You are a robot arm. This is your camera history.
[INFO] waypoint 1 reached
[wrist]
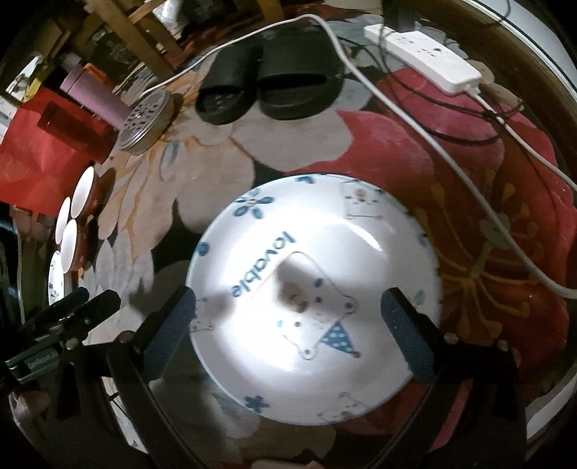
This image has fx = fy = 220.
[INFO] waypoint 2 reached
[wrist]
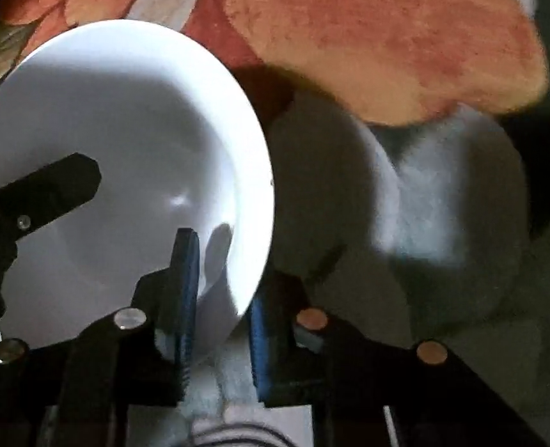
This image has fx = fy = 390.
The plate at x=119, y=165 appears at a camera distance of 15 cm.
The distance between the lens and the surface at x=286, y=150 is 16 cm.
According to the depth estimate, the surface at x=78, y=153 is 13 cm from the camera.
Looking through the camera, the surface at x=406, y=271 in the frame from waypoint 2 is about 15 cm away.
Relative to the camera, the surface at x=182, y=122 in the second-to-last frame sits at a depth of 30 cm.
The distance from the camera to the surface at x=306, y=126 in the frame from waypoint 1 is 23 cm.
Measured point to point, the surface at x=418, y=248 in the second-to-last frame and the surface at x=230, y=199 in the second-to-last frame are 18 cm apart.
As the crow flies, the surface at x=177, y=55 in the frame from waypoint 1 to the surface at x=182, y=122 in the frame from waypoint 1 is 38 cm.
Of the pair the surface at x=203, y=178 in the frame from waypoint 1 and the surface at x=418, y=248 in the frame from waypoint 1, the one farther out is the surface at x=203, y=178 in the frame from waypoint 1.
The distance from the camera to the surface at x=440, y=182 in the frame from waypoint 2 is 14 cm.
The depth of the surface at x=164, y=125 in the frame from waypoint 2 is 14 cm.
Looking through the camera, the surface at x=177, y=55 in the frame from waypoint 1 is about 43 cm away.
